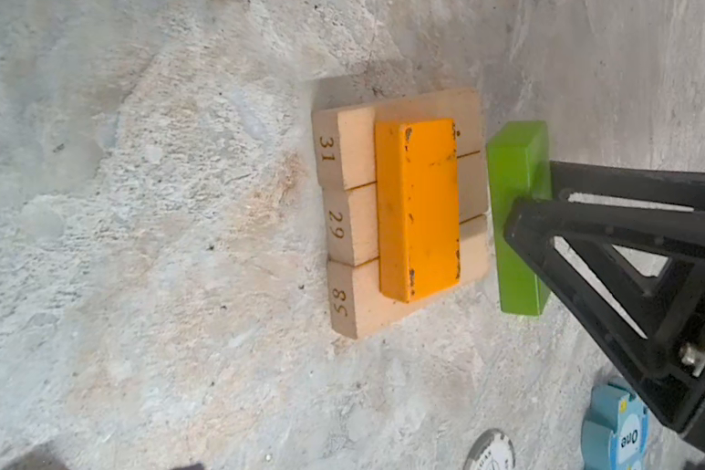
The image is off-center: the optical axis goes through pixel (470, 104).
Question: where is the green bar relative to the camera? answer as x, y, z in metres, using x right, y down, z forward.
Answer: (0.025, 0.008, 0.210)

